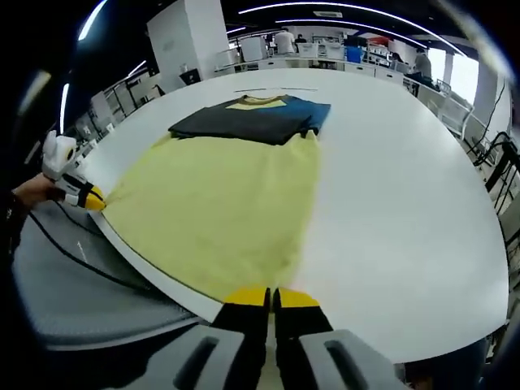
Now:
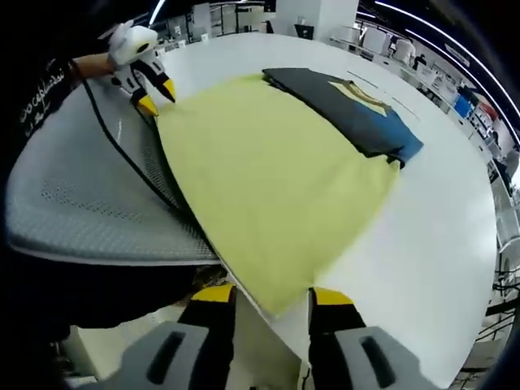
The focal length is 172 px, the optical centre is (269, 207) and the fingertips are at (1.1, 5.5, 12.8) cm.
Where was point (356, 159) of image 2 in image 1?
[273, 152]
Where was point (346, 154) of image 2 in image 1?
[264, 153]
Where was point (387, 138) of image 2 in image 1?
[292, 119]
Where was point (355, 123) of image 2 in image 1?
[260, 126]
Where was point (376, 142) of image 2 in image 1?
[284, 128]
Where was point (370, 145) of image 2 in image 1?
[280, 134]
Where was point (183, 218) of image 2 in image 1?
[152, 293]
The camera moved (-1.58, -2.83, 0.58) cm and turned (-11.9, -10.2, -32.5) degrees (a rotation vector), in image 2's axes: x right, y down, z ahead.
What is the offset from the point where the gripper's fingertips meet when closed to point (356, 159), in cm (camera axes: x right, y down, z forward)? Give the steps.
Same point in image 1: (273, 152)
Lens distortion: too large to triangulate
Depth by eye ≈ 18.3 cm
Right of the camera ≈ 10.5 cm
Down from the camera ≈ -5.8 cm
Offset = (right, down, depth) - fingertips = (10.5, -5.8, 18.3) - (1.1, 5.5, 12.8) = (9.4, -11.3, 5.5) cm
Between the fingers? no
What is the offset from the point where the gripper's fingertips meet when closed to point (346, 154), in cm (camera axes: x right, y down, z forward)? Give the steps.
Same point in image 1: (264, 153)
Lens distortion: too large to triangulate
Depth by eye ≈ 18.5 cm
Right of the camera ≈ 9.3 cm
Down from the camera ≈ -6.3 cm
Offset = (right, down, depth) - fingertips = (9.3, -6.3, 18.5) - (1.1, 5.5, 12.8) = (8.2, -11.8, 5.7) cm
Between the fingers? no
